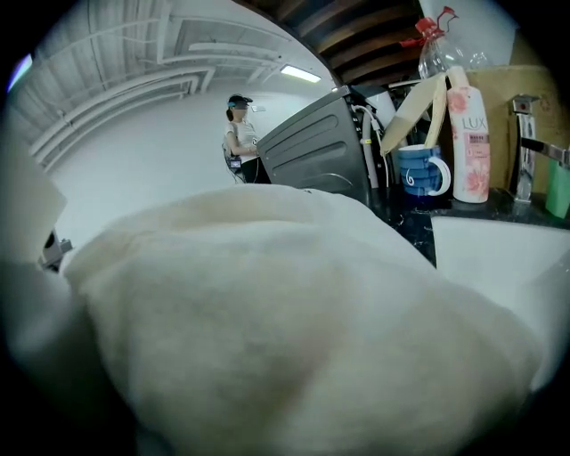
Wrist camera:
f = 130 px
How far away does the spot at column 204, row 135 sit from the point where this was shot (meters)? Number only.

1.417

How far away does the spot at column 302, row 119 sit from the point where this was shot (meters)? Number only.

0.415

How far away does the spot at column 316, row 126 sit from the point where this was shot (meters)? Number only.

0.400

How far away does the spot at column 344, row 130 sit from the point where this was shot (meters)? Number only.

0.354

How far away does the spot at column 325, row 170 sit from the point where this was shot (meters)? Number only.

0.487

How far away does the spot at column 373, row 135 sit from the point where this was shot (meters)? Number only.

0.340

